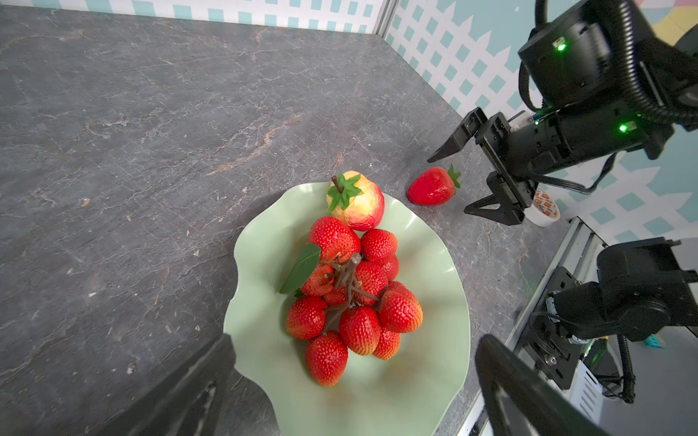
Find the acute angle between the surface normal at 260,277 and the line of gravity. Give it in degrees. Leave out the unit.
58
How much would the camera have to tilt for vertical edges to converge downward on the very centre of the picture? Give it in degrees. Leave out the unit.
39
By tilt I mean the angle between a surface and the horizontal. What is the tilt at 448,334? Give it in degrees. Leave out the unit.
51
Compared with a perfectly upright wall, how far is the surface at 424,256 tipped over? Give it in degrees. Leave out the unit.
39
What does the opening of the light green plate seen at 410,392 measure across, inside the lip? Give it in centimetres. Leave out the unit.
21
